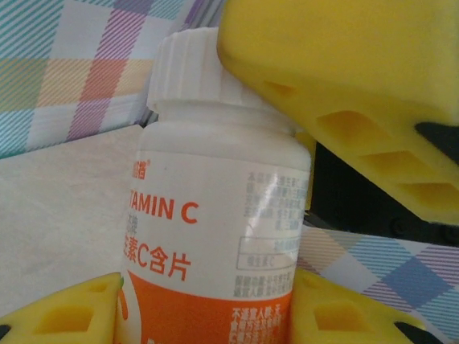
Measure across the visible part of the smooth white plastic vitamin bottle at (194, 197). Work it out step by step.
True size ≈ 4.3 cm
Opposite edges: (132, 190), (304, 211)
Size in pixels = √((304 − 132)² + (211 − 190)²) = 173 px
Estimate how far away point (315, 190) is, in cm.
12.2
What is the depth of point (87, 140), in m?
0.629
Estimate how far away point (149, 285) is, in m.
0.070
